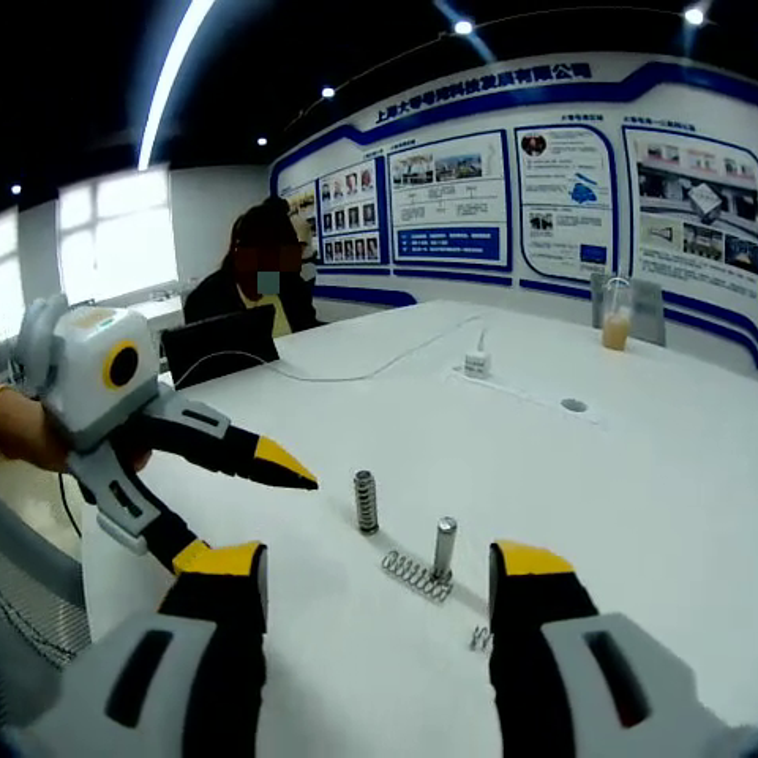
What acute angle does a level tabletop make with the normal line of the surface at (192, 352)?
approximately 19 deg
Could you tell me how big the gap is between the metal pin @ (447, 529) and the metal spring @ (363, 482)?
approximately 6.1cm
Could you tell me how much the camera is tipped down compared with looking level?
approximately 22 deg
